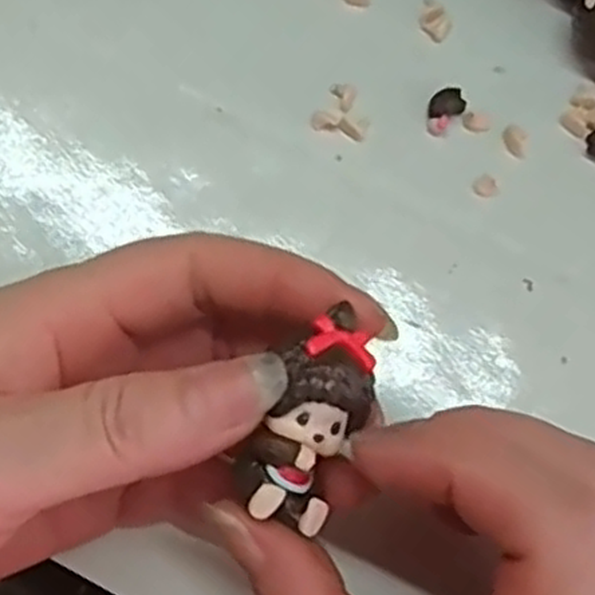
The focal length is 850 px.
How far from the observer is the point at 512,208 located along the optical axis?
24.7 centimetres

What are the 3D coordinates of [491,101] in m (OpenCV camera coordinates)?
(0.057, -0.058, 0.253)

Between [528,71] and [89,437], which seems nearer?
[89,437]

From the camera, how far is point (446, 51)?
25.7cm

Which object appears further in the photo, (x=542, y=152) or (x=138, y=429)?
(x=542, y=152)

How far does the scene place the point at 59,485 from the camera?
0.524ft

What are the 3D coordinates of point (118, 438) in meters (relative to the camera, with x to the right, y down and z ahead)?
(-0.035, 0.027, 0.163)

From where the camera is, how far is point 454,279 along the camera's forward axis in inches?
9.53

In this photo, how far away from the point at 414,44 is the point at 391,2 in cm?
1.6

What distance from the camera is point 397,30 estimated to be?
258 millimetres

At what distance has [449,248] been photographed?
0.244 meters

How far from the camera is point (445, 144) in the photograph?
0.250 meters

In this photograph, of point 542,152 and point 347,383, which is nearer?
point 347,383

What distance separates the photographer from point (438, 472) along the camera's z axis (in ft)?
0.528

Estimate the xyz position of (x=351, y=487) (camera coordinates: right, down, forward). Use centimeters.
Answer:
(1.2, 4.2, 18.7)

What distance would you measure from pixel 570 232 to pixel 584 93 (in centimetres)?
4.2

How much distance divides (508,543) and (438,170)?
126 mm

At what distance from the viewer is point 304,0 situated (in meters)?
0.259

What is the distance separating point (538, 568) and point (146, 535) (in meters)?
0.113
